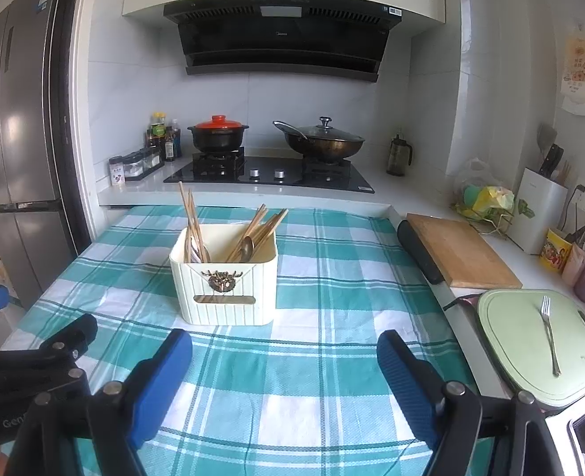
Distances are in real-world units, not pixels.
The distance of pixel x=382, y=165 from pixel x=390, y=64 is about fifty-four centimetres.
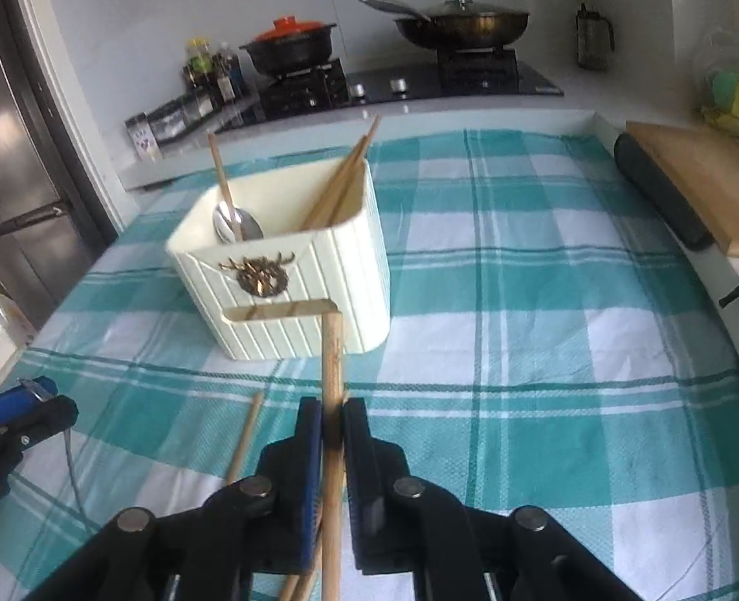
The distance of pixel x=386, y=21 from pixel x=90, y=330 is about one hundred ten centimetres.
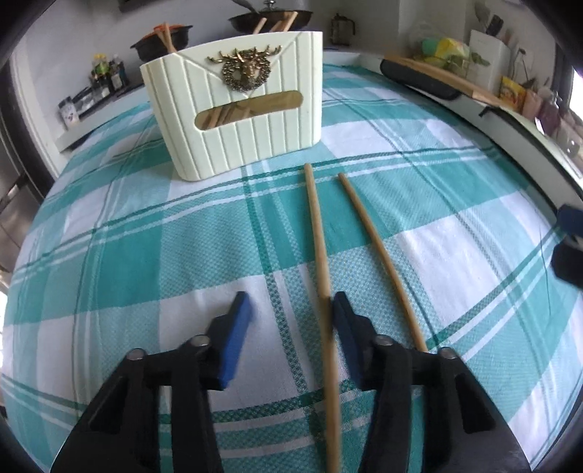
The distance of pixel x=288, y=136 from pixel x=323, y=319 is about seventeen centimetres.
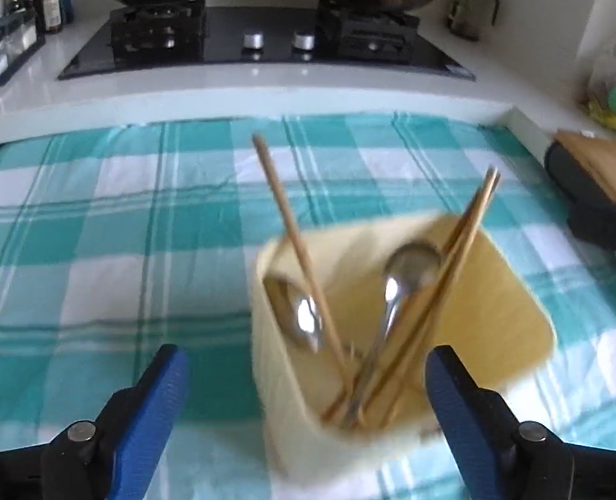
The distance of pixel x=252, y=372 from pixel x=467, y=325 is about sixteen centimetres.
